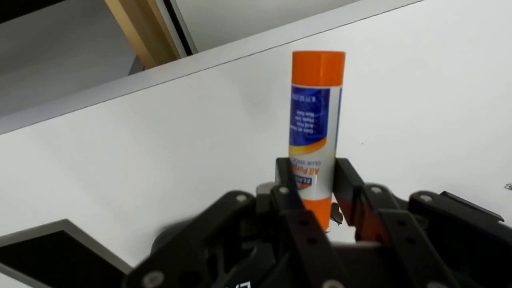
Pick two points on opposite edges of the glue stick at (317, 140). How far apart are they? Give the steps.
Physical size ~ 2.5 cm
Edges: (289, 139), (337, 141)
Apparent size = sqrt((337 - 289)**2 + (141 - 139)**2) = 48 px
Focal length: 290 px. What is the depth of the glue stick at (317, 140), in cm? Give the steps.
Depth = focal length * physical size / apparent size = 290 * 2.5 / 48 = 15.1 cm
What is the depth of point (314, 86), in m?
0.14
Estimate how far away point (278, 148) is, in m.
0.33
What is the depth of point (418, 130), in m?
0.33
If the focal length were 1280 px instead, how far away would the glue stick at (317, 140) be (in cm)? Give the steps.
Depth = focal length * physical size / apparent size = 1280 * 2.5 / 48 = 66.7 cm
